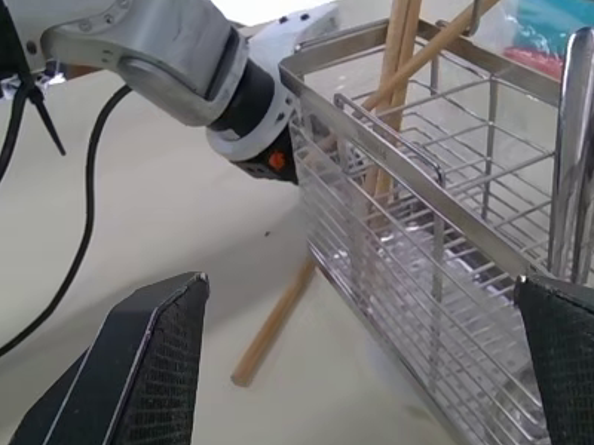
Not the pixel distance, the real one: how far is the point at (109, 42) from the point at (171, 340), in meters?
0.242 m

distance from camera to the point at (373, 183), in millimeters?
266 mm

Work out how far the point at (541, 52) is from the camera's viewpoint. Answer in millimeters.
538 mm

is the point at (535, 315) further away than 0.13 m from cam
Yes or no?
no

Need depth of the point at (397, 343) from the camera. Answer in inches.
12.1 in

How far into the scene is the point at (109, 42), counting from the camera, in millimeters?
284 mm

